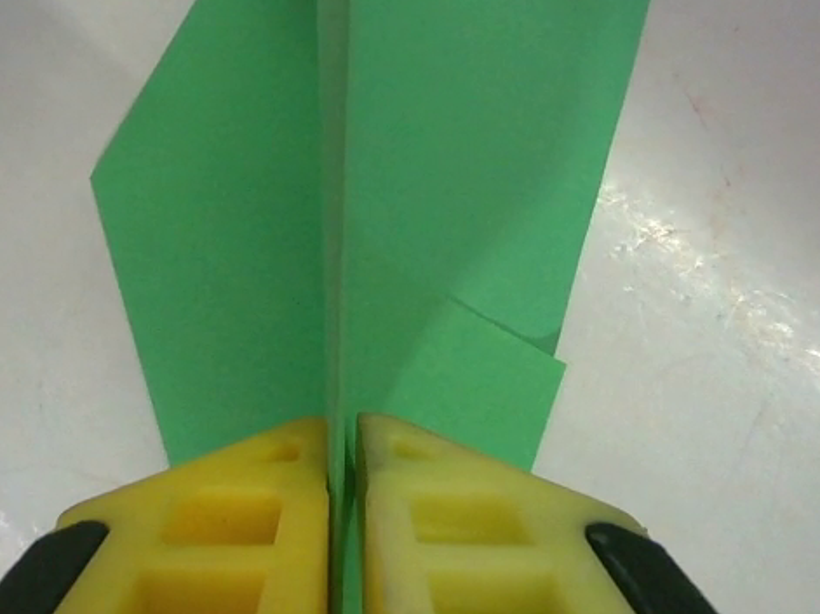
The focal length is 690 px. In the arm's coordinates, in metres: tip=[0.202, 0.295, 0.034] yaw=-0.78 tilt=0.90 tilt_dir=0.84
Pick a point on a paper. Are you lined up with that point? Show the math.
Paper: pixel (347, 181)
Where the gripper would land if it went straight down: (355, 464)
Error right in the image: about -0.001 m
Error up in the image: about 0.052 m
Image right, in the arm's axes = (cos(yaw), sin(yaw)) = (cos(-0.78), sin(-0.78)) = (0.711, -0.703)
Image up, in the arm's axes = (-sin(yaw), cos(yaw)) = (0.703, 0.711)
Move = error right * image right + error up * image up = -0.001 * (0.711, -0.703) + 0.052 * (0.703, 0.711) = (0.036, 0.038) m
Target = tip + move = (0.202, 0.295) + (0.036, 0.038) = (0.238, 0.333) m
Distance to move = sqrt(0.036^2 + 0.038^2) = 0.052 m
Lined up (within 0.02 m)? 0.052 >= 0.02, so no
